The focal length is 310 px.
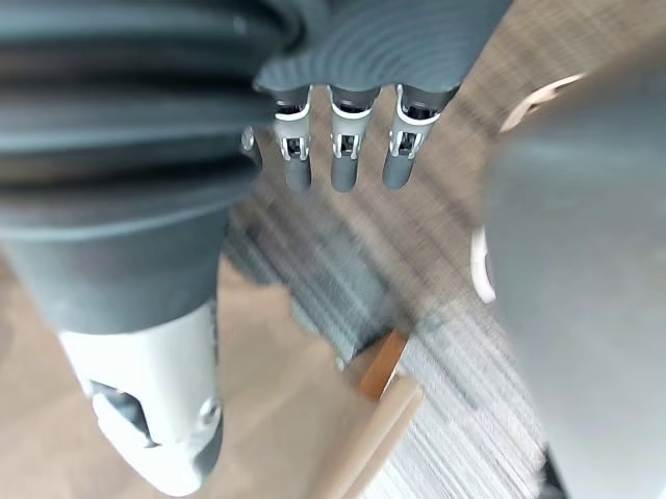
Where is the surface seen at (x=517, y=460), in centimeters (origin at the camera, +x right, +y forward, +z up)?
(37.3, 60.5, -38.4)

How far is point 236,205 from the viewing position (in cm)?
76.8

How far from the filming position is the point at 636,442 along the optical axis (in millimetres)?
110

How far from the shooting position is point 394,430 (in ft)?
1.53

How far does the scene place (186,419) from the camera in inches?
3.28

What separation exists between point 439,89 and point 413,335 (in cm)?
60.6

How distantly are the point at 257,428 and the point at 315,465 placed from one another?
0.07 meters

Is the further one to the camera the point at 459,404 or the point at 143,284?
the point at 459,404

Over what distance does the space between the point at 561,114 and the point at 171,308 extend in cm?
15.9

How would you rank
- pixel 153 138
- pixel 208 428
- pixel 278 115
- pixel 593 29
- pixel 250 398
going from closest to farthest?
pixel 153 138 < pixel 208 428 < pixel 278 115 < pixel 250 398 < pixel 593 29

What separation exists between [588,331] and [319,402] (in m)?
0.32

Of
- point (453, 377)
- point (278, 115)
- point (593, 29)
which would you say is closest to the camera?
point (278, 115)

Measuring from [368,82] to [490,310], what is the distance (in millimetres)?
592

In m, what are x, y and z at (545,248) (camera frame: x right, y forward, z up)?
(0.092, 0.131, 0.005)

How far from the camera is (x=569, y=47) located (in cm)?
46.4

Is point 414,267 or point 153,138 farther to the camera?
point 414,267

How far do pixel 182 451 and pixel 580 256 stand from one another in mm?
152

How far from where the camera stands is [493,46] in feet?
1.66

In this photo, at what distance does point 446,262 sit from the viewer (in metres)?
0.59

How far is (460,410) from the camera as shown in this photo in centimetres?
63.3

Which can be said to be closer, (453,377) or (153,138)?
(153,138)

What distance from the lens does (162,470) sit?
0.09 metres

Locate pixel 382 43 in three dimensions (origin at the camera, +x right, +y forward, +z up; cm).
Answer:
(1.2, 6.7, 4.7)
